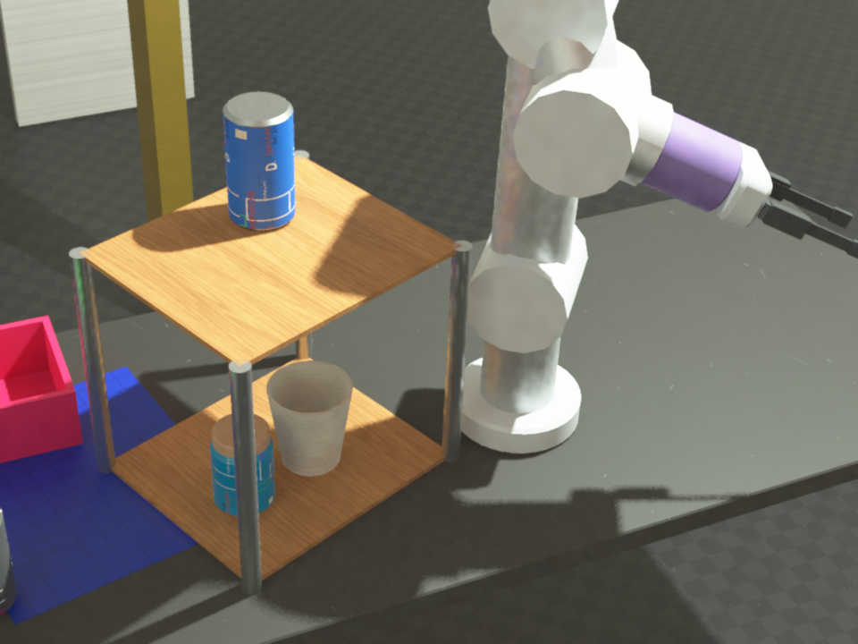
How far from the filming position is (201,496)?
1515mm

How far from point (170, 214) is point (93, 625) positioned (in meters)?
0.404

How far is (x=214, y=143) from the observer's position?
3.747 metres

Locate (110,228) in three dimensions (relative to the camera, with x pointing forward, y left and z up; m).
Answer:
(3.410, 0.741, 0.217)

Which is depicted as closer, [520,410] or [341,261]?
[341,261]

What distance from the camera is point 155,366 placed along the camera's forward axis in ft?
5.569

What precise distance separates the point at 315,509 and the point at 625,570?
3.915 ft

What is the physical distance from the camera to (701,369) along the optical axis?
5.666 feet

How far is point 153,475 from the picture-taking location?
153.9 cm

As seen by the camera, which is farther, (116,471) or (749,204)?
(116,471)

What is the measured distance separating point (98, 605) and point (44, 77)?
8.476 ft

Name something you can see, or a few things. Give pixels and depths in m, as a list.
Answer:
- can (259, 161): 1.384 m

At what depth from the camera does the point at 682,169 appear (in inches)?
52.75

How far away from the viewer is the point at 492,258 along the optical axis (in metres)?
1.490

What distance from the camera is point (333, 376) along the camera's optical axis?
154.8 cm

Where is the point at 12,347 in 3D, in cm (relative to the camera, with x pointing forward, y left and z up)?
(164.4, 46.8, -2.9)

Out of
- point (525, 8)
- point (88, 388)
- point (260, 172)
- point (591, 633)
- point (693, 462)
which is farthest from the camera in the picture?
point (591, 633)

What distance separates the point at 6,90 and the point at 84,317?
2708mm
